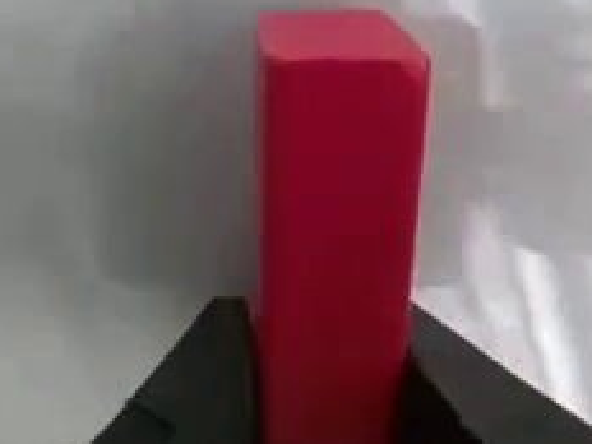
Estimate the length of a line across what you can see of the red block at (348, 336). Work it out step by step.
True span ≈ 1.5 cm
Edge pixels: (255, 335), (406, 338)
Apparent span = sqrt((406 - 255)^2 + (338 - 335)^2) = 151 px
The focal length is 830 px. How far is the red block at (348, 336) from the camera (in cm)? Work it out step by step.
Depth = focal length * true span / apparent span = 830 * 1.5 / 151 = 8.2 cm
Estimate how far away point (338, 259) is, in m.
0.081
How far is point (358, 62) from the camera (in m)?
0.074
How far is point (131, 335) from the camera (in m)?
0.117
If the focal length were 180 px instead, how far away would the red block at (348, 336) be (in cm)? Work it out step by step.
Depth = focal length * true span / apparent span = 180 * 1.5 / 151 = 1.8 cm
